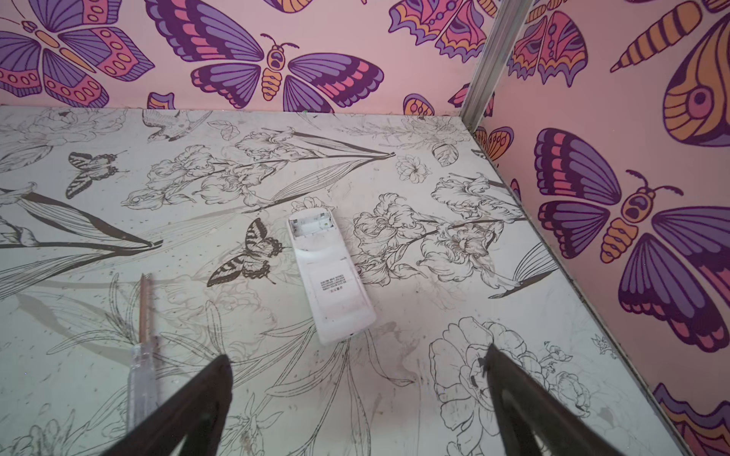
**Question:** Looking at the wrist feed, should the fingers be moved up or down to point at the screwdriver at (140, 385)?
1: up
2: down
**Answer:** 2

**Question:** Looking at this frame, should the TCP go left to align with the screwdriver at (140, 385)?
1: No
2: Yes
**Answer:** 2

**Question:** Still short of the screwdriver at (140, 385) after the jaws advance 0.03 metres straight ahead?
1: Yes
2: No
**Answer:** 1

